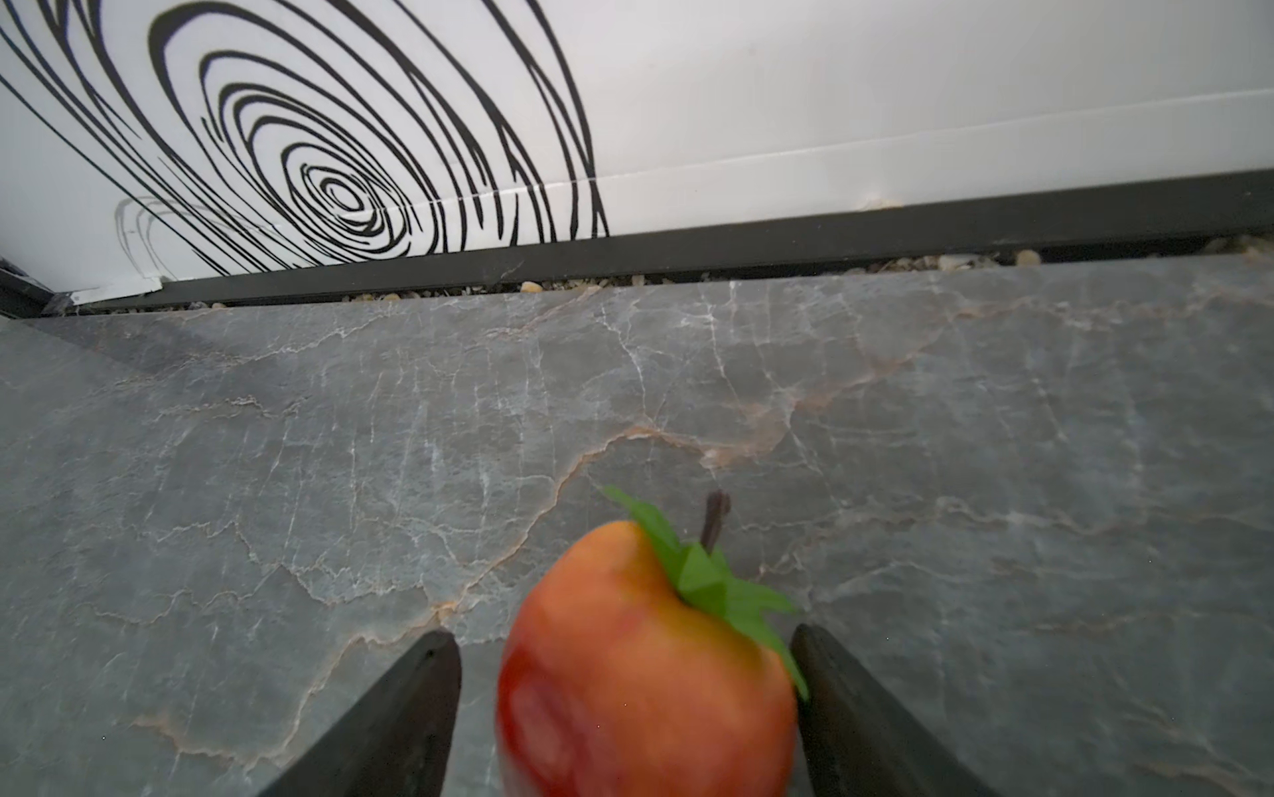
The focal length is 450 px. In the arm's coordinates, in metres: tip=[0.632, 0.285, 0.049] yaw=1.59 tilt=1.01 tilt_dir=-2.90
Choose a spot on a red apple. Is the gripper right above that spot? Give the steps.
Red apple: pixel (641, 689)
Going straight down, the gripper lands at: (617, 649)
Error right in the image ≈ 0.011 m
Error up in the image ≈ -0.006 m
Image right, in the arm's axes = (cos(yaw), sin(yaw)) = (cos(1.59), sin(1.59)) = (-0.019, 1.000)
Image up, in the arm's axes = (-sin(yaw), cos(yaw)) = (-1.000, -0.019)
Move = error right × image right + error up × image up = 0.011 × (-0.019, 1.000) + (-0.006) × (-1.000, -0.019) = (0.006, 0.011) m
Target = tip + move = (0.632, 0.285) + (0.006, 0.011) = (0.638, 0.296) m
Distance to move = √(0.006² + 0.011²) = 0.013 m
Lined up (within 0.02 m)? 0.013 < 0.02, so yes
